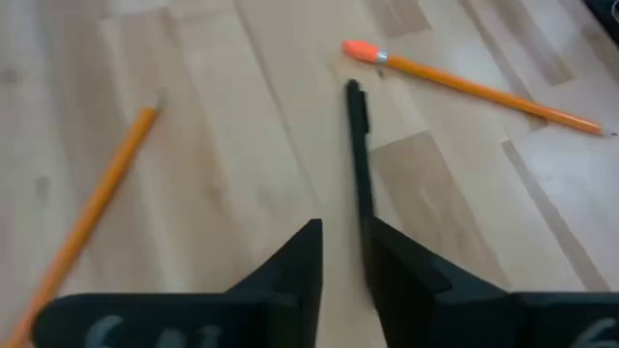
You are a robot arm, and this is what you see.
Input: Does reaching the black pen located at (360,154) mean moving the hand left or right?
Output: Right, that's it.
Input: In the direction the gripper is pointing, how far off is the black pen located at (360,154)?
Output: 3.3 in ahead.
